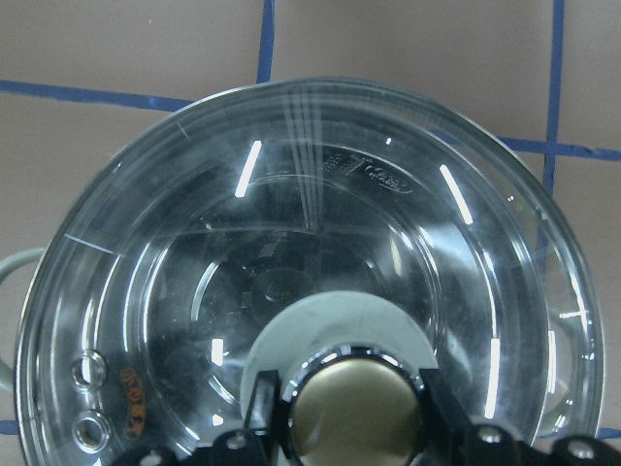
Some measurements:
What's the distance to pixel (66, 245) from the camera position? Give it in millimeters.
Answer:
Approximately 206 millimeters
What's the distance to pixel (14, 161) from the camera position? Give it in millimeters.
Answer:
Approximately 315 millimeters
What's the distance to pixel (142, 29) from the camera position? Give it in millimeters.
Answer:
Approximately 327 millimeters
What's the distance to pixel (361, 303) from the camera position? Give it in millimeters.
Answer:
Approximately 177 millimeters
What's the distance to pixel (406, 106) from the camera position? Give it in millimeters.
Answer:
Approximately 216 millimeters
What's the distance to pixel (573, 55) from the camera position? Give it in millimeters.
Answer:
Approximately 374 millimeters
